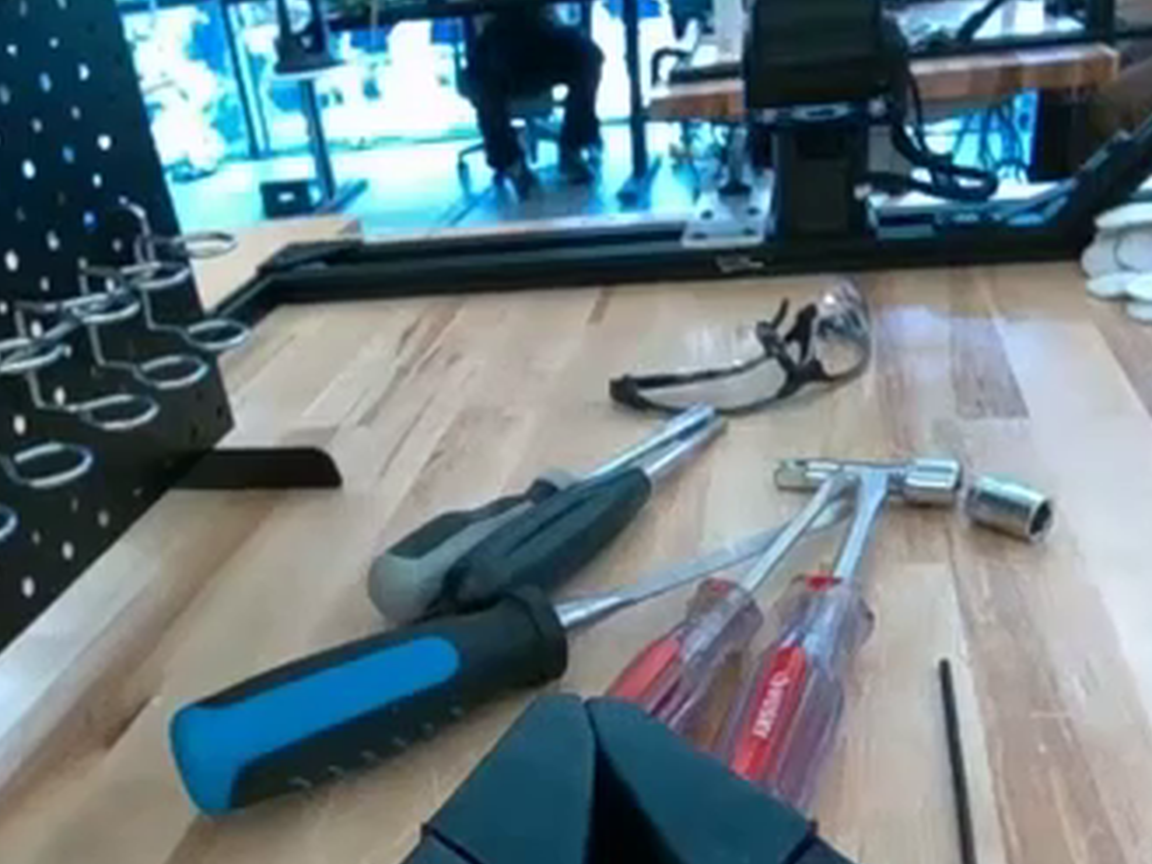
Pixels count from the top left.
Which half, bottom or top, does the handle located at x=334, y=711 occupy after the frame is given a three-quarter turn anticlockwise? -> Top.
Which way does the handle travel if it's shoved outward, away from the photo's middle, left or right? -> Left.
